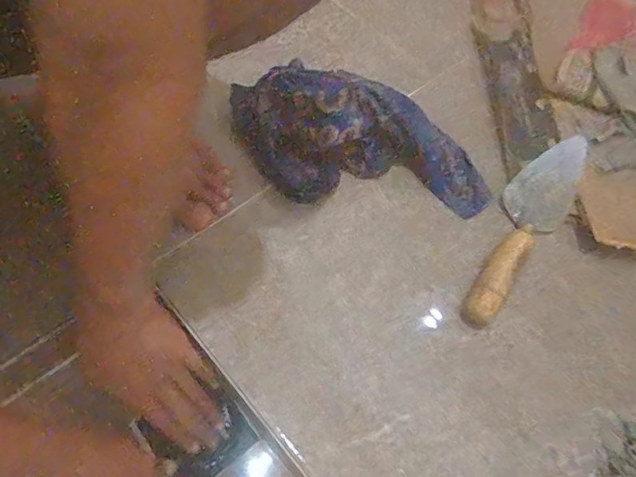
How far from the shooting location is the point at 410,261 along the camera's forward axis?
1.788ft

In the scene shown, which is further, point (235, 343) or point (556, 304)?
point (556, 304)

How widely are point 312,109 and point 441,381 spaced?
1.086 ft

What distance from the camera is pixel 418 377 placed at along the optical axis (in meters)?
0.476

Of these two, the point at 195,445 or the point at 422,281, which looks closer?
the point at 195,445

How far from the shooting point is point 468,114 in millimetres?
669

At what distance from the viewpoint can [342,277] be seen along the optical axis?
52.6 centimetres

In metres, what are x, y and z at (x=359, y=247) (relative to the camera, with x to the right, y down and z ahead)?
(0.047, 0.011, 0.548)

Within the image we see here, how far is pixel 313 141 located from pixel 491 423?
0.354 m

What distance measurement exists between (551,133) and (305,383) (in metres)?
0.478

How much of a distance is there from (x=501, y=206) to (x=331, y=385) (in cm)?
31.1

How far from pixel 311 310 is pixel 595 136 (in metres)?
0.454

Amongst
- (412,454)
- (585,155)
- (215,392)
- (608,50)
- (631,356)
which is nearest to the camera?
(412,454)

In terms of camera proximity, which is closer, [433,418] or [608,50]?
[433,418]

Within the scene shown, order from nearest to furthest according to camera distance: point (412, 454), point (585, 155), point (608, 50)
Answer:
point (412, 454)
point (585, 155)
point (608, 50)

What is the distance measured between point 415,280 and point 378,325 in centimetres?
7.2

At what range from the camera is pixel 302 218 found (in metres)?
0.551

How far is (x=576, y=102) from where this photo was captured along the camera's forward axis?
67.5 cm

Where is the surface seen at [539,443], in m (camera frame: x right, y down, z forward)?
(0.212, 0.198, 0.469)

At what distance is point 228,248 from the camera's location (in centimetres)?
51.1

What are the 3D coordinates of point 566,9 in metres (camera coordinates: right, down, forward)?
(0.385, -0.357, 0.763)

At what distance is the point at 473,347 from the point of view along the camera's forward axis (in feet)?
1.659

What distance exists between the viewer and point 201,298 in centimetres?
47.8
